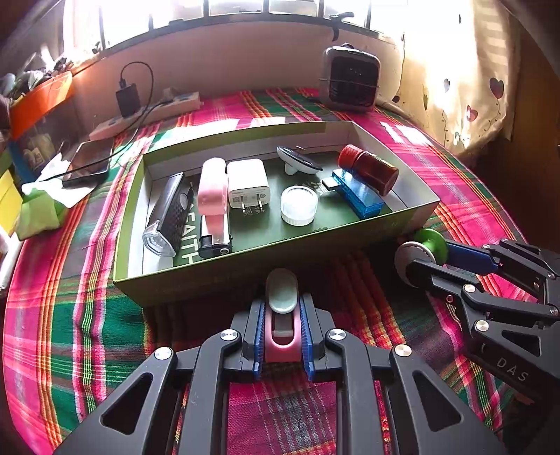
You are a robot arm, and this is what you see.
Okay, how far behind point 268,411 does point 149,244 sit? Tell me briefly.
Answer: 4.2 cm more distance.
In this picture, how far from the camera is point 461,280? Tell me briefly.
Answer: That's 8.7 cm.
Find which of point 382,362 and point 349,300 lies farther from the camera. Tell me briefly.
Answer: Point 349,300 is further away.
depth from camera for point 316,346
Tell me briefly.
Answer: It's 7.2 cm away.
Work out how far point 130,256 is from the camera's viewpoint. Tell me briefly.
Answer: 11.8 cm from the camera.
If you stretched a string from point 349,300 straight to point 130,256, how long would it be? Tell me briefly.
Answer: 14.7 cm or so.
